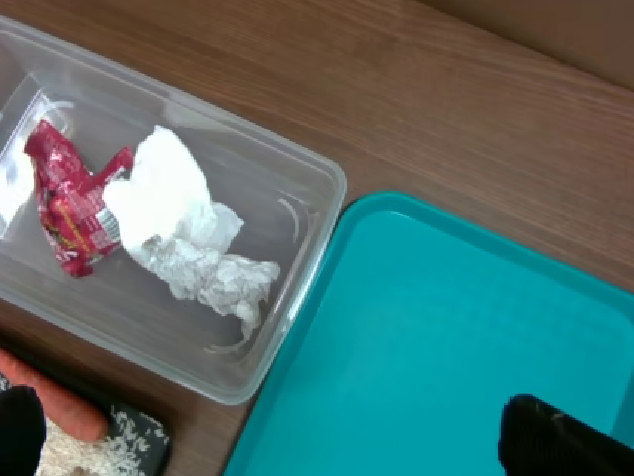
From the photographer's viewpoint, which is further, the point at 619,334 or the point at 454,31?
the point at 454,31

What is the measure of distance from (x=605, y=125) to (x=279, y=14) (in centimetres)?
33.1

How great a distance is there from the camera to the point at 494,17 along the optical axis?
0.471 metres

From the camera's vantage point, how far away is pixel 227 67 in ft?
1.520

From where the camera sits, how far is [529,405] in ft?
0.296

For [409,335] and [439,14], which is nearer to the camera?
[409,335]

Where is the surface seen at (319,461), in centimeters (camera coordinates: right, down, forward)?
(0.1, 19.2, 41.1)

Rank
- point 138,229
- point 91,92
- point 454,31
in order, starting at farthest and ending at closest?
point 454,31
point 91,92
point 138,229

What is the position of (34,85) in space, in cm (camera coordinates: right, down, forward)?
(-26.3, -14.2, 42.6)

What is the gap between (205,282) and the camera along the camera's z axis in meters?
0.394

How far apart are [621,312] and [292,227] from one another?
0.992 feet

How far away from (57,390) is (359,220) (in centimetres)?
30.0

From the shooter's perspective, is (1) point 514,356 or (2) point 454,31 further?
(2) point 454,31

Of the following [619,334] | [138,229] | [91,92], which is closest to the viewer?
[138,229]

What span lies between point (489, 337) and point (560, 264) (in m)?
0.090

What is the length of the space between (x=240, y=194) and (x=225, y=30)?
0.169 meters

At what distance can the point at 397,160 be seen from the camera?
461 mm

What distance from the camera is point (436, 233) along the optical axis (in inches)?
17.67

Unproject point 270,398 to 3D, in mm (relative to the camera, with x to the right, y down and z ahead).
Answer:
(-41, 139, 414)

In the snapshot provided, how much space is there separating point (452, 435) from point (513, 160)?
0.256 metres

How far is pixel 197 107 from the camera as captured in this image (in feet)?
1.174

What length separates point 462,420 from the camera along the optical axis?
0.425 metres

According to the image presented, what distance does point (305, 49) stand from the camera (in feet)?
1.548
